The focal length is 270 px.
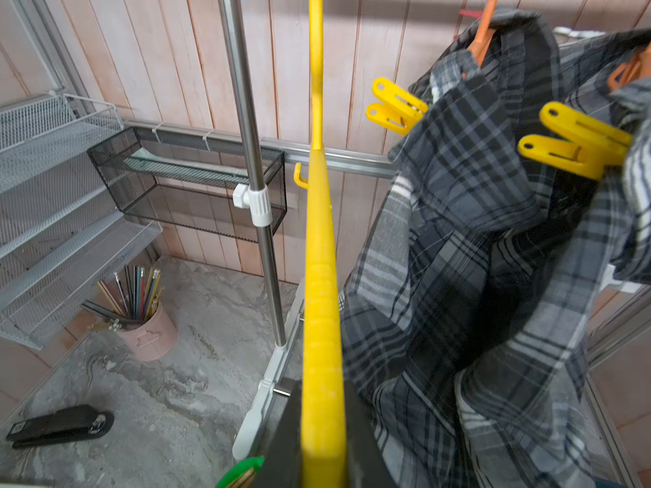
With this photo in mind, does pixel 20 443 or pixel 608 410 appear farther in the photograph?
pixel 608 410

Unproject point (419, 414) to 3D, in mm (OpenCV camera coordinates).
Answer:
(77, 131, 227)

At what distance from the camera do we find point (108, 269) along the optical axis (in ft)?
1.929

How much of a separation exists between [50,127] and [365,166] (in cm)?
61.3

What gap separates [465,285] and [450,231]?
49 millimetres

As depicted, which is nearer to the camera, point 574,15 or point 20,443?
point 574,15

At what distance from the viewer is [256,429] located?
1.693 ft

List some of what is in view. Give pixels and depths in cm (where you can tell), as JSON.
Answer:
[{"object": "bare yellow hanger", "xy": [320, 271]}, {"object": "black stapler", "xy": [61, 424], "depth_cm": 48.9}]

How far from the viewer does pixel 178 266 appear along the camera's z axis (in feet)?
2.699

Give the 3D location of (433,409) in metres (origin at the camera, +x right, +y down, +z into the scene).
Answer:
(0.089, 0.126, 0.224)

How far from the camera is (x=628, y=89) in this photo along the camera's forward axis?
136 mm

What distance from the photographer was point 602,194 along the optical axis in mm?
122

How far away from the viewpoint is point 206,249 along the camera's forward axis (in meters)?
0.807

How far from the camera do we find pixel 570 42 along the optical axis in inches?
8.88

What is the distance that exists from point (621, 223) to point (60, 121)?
31.88 inches

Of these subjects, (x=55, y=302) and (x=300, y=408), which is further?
(x=55, y=302)

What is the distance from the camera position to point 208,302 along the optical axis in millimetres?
734

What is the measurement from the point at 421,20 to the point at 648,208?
409 mm
